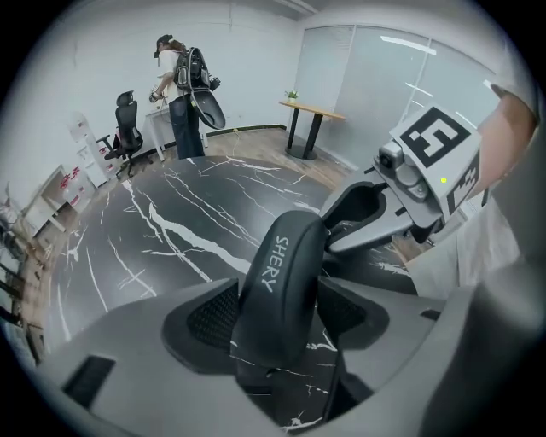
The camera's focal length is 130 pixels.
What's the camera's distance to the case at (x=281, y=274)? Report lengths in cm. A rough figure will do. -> 9 centimeters
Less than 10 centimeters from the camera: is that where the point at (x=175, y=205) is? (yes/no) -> no
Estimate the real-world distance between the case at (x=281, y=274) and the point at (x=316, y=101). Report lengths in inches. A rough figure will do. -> 112 inches
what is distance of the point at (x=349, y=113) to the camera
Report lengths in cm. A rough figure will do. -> 148 centimeters
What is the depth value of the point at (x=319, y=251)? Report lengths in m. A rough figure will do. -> 0.11 meters
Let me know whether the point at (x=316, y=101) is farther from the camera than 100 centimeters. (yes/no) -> yes
